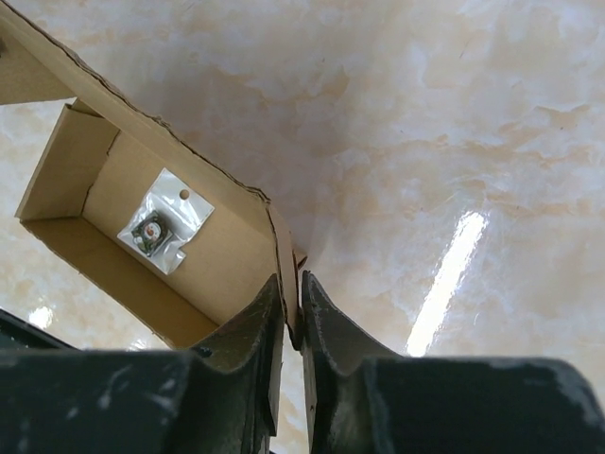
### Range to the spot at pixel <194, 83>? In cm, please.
27.0 cm

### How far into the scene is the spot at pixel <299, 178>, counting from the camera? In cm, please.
26.1 cm

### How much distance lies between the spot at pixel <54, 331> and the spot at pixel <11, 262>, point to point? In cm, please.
7.3 cm

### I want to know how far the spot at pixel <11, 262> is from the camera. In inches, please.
12.9 in

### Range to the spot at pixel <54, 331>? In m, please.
0.327 m

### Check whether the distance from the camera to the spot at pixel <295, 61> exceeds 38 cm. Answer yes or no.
No

